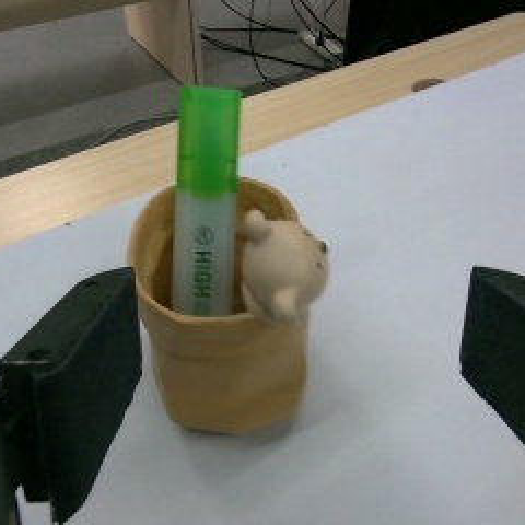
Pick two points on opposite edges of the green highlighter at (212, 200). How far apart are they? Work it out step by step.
Real span ≈ 2.4 cm
Opposite edges: (176, 199), (237, 201)
Apparent span = √((237 − 176)² + (201 − 199)²) = 61 px
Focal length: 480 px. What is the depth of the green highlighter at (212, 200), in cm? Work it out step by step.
Depth = focal length × real span / apparent span = 480 × 2.4 / 61 = 18.9 cm
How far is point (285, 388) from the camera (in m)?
0.184
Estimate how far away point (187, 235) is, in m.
0.187
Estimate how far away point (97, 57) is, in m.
1.963
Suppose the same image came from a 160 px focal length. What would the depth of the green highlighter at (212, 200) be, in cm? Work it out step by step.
Depth = focal length × real span / apparent span = 160 × 2.4 / 61 = 6.3 cm
